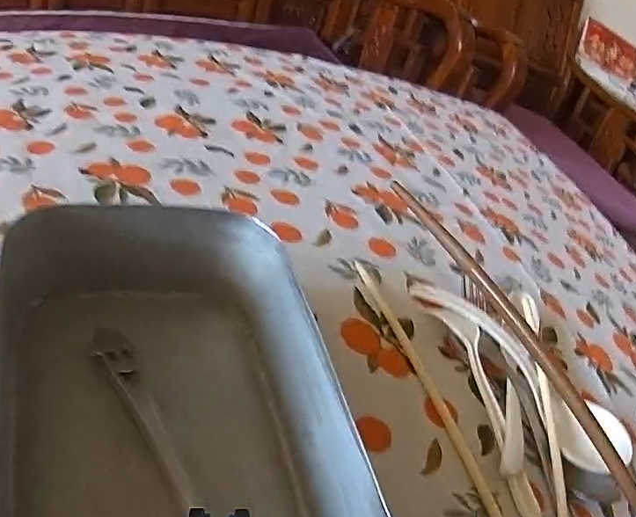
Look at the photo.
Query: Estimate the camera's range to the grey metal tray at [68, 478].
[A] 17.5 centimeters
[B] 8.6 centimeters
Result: A
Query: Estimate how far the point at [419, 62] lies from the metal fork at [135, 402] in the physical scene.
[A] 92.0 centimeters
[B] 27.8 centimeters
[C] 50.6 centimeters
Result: A
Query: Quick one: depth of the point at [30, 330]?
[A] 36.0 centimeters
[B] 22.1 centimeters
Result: B
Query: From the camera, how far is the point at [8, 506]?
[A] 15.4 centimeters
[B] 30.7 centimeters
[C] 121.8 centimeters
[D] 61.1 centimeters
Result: A
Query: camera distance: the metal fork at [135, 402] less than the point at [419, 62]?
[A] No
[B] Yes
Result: B
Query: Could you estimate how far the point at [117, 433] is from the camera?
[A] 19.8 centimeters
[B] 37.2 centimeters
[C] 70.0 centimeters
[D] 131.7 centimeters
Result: A
